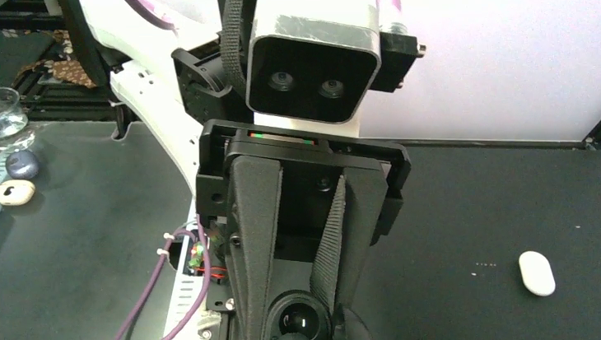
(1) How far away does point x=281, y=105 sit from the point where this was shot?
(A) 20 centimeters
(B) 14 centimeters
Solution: B
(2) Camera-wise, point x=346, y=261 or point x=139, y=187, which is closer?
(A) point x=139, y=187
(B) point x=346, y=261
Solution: B
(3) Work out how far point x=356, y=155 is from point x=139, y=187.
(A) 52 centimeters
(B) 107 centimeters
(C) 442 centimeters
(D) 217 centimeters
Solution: A
